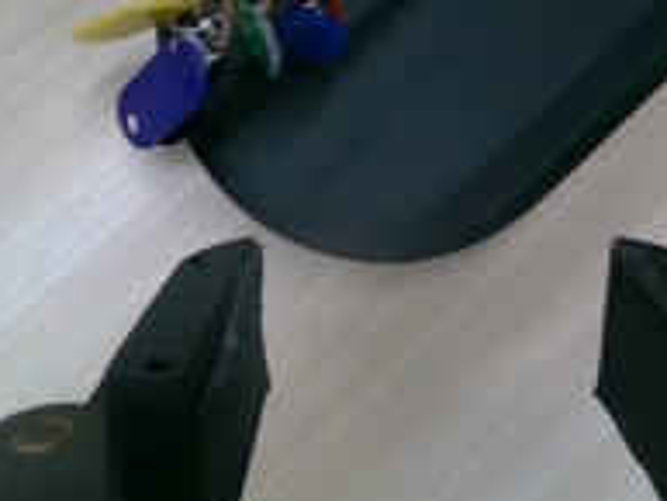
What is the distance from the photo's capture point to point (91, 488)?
6.3 cm

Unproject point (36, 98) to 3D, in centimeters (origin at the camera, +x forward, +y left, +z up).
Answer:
(26.6, 10.4, 5.3)

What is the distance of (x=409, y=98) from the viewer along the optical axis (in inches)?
10.97

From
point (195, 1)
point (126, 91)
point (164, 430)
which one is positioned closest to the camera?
point (164, 430)

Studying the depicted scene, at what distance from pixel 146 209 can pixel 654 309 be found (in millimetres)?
212

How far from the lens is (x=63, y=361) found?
26.8 centimetres

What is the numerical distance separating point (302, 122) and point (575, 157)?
4.13 inches

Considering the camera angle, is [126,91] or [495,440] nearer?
[126,91]

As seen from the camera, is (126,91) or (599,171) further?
(599,171)

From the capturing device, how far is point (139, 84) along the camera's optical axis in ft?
0.801

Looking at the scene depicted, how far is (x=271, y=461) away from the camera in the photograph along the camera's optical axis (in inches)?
10.88

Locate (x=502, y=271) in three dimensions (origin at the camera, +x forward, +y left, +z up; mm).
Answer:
(284, -65, -8)

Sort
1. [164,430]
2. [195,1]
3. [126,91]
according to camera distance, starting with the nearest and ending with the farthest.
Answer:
[164,430]
[195,1]
[126,91]

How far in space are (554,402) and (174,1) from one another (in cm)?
19.8

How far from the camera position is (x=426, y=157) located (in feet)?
0.920

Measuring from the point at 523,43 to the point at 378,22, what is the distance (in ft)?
0.185

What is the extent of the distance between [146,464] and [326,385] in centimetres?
20.5

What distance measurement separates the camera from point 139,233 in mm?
270

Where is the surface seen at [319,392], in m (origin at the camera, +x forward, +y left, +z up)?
(0.278, 0.005, -0.052)

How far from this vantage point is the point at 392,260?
0.907 ft

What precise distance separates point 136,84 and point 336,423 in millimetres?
139

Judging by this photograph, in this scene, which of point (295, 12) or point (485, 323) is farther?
point (485, 323)

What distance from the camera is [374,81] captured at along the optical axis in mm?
277
